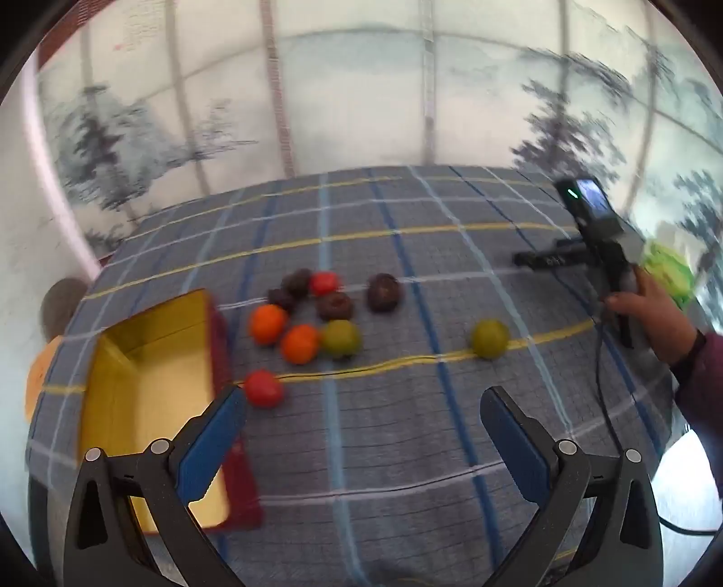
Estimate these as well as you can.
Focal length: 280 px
Q: Compute the depth of the spot at pixel column 283, row 91 in camera coordinates. In cm, please.
A: approx. 66.5 cm
Q: Compute the depth difference, the spot at pixel column 441, row 395 minus the spot at pixel column 506, row 502. In cm, please.
A: approx. 7.5 cm
Q: Based on this photo, what's the distance between the spot at pixel column 441, row 395 and the spot at pixel column 362, row 190 (cm)?
A: approx. 49.1 cm
Q: Camera-to-spot at pixel column 341, row 456 range (cm)?
A: approx. 18.2 cm
